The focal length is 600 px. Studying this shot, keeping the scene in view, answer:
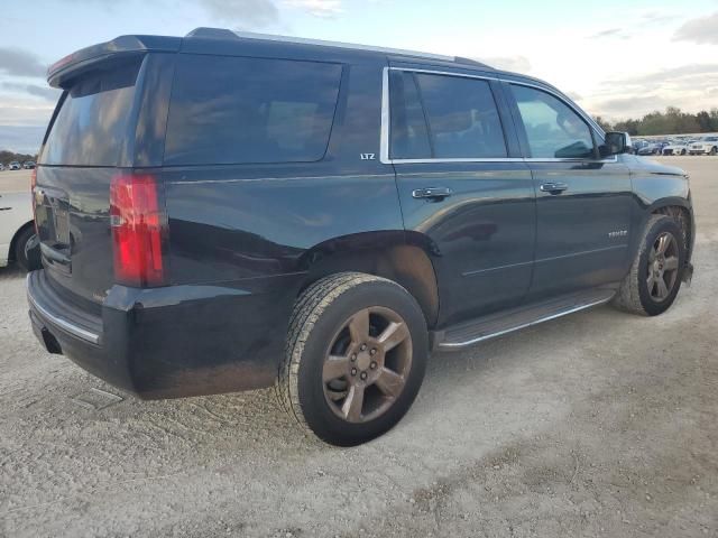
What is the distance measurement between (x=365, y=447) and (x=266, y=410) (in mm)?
715

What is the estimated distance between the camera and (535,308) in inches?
159

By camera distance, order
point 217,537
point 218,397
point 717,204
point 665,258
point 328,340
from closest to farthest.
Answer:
point 217,537 → point 328,340 → point 218,397 → point 665,258 → point 717,204

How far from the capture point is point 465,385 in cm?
378

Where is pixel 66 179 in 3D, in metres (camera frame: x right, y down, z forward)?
(-1.39, -0.42, 2.87)

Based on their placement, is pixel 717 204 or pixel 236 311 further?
pixel 717 204

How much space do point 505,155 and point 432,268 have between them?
987mm

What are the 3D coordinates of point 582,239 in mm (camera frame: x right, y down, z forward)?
(1566, -208, 4223)

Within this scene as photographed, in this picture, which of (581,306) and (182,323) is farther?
(581,306)

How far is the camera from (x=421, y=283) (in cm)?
339

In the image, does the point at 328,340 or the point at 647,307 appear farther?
the point at 647,307

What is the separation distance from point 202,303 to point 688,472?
230 centimetres

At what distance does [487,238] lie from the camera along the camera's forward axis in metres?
3.54

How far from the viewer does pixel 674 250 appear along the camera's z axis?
5141 mm

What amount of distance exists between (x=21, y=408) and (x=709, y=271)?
6.67 metres

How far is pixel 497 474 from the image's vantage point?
9.04 ft

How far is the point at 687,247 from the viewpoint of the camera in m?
5.35

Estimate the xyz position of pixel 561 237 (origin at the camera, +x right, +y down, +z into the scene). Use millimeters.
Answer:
(1358, -214, 4047)

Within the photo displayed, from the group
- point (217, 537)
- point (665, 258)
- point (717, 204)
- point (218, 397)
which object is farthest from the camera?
point (717, 204)

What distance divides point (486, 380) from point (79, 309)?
241 cm

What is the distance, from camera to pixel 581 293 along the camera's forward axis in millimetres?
4445

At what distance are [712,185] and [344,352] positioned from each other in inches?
727

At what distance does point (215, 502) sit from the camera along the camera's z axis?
8.46ft
